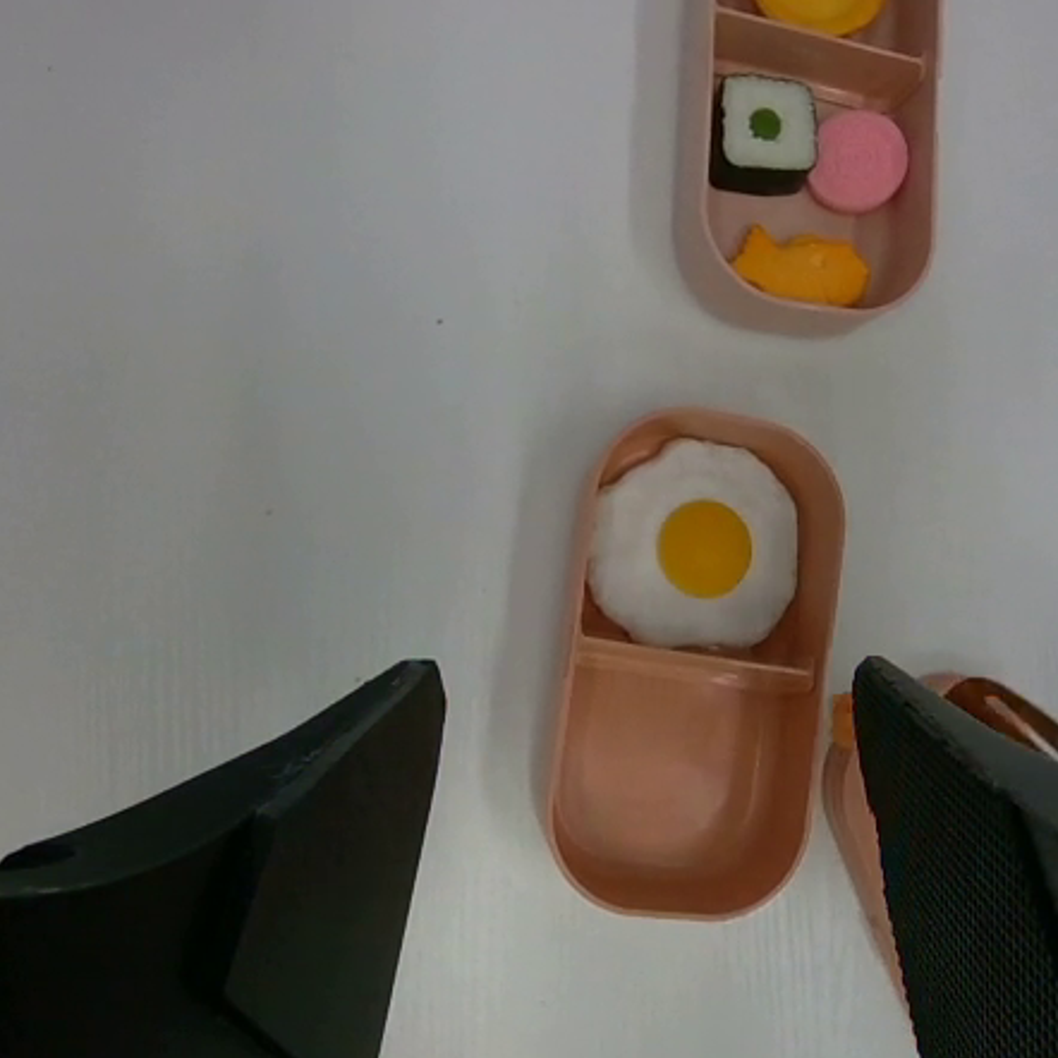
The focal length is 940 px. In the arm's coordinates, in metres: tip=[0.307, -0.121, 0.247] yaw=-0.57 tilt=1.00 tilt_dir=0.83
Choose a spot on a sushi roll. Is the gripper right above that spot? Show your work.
Sushi roll: pixel (762, 116)
Going straight down, the gripper lands at: (499, 671)
Error right in the picture: about 0.100 m
Error up in the picture: about 0.226 m
Picture right, in the arm's axes = (cos(yaw), sin(yaw)) = (cos(-0.57), sin(-0.57)) = (0.842, -0.540)
Picture up, in the arm's axes = (-sin(yaw), cos(yaw)) = (0.540, 0.842)
Move = error right * picture right + error up * picture up = 0.100 * (0.842, -0.540) + 0.226 * (0.540, 0.842) = (0.206, 0.136) m
Target = tip + move = (0.307, -0.121) + (0.206, 0.136) = (0.513, 0.015) m
Length of the move = sqrt(0.206^2 + 0.136^2) = 0.247 m
Lined up (within 0.02 m)? 0.247 >= 0.02, so no
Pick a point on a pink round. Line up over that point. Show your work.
Pink round: pixel (865, 151)
Going straight down, the gripper lands at: (499, 671)
Error right in the picture: about 0.148 m
Error up in the picture: about 0.219 m
Picture right, in the arm's axes = (cos(yaw), sin(yaw)) = (cos(-0.57), sin(-0.57)) = (0.842, -0.540)
Picture up, in the arm's axes = (-sin(yaw), cos(yaw)) = (0.540, 0.842)
Move = error right * picture right + error up * picture up = 0.148 * (0.842, -0.540) + 0.219 * (0.540, 0.842) = (0.243, 0.104) m
Target = tip + move = (0.307, -0.121) + (0.243, 0.104) = (0.550, -0.017) m
Length of the move = sqrt(0.243^2 + 0.104^2) = 0.264 m
Already lined up (within 0.02 m)? 0.264 >= 0.02, so no
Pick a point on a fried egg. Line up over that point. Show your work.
Fried egg: pixel (695, 546)
Going straight down, the gripper lands at: (499, 671)
Error right in the picture: about 0.075 m
Error up in the picture: about 0.049 m
Picture right, in the arm's axes = (cos(yaw), sin(yaw)) = (cos(-0.57), sin(-0.57)) = (0.842, -0.540)
Picture up, in the arm's axes = (-sin(yaw), cos(yaw)) = (0.540, 0.842)
Move = error right * picture right + error up * picture up = 0.075 * (0.842, -0.540) + 0.049 * (0.540, 0.842) = (0.090, 0.001) m
Target = tip + move = (0.307, -0.121) + (0.090, 0.001) = (0.397, -0.120) m
Length of the move = sqrt(0.090^2 + 0.001^2) = 0.090 m
Already lined up (within 0.02 m)? 0.090 >= 0.02, so no
